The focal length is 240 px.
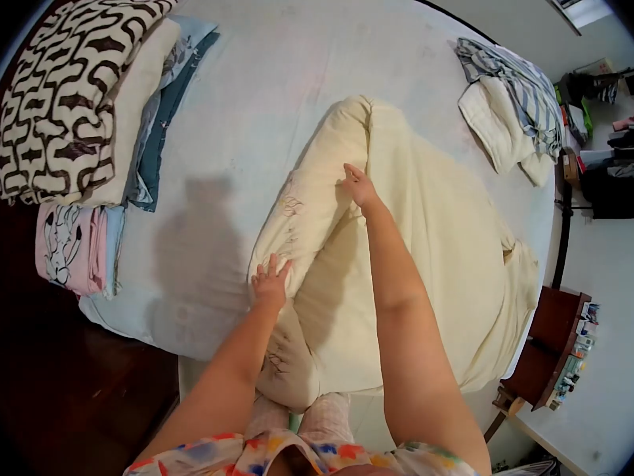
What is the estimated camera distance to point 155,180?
25.91 inches

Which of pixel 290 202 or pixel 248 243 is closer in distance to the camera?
pixel 290 202

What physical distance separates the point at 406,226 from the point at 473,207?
310mm

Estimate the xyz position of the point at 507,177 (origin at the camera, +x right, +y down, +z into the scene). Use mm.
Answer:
(803, -264, 771)

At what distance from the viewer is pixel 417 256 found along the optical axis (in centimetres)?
66.0

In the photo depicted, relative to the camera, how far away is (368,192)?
20.35 inches

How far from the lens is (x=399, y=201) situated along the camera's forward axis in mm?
653

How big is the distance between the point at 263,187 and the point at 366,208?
1.140ft

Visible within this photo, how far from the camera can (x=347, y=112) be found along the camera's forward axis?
582 millimetres

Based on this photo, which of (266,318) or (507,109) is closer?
(266,318)

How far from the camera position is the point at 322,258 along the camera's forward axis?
70.1 centimetres

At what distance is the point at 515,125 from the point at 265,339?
1065 mm

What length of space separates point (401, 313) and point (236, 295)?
550 mm

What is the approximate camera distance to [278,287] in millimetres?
619

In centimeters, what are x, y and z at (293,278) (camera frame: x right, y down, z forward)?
(-6.5, 11.4, 67.6)

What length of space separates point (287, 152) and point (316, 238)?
28.4 centimetres

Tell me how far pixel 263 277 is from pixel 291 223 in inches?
6.42

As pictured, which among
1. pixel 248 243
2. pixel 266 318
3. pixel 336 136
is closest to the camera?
pixel 266 318

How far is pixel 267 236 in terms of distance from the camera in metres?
0.673

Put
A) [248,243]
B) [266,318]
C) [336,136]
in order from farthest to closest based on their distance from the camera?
[248,243] > [336,136] > [266,318]

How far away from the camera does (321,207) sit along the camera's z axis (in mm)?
639

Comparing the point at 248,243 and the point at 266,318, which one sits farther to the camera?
the point at 248,243

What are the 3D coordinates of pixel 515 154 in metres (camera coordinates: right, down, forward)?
(0.765, -0.335, 0.666)
